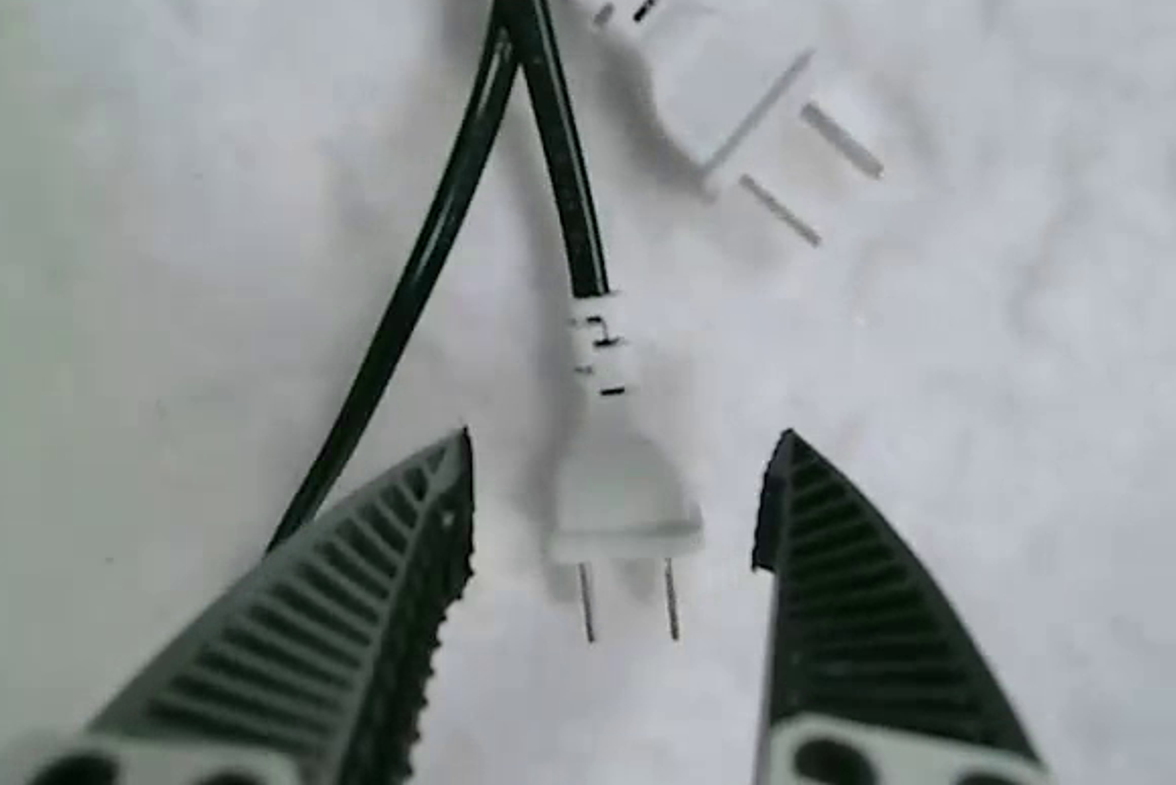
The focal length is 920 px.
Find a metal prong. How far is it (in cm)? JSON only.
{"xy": [848, 140], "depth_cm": 14.3}
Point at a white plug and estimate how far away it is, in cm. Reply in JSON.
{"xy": [741, 94], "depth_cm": 13.7}
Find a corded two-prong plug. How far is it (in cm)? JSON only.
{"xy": [623, 506], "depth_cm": 15.0}
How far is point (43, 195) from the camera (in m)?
0.15
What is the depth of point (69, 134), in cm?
15.1
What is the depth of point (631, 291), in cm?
14.9
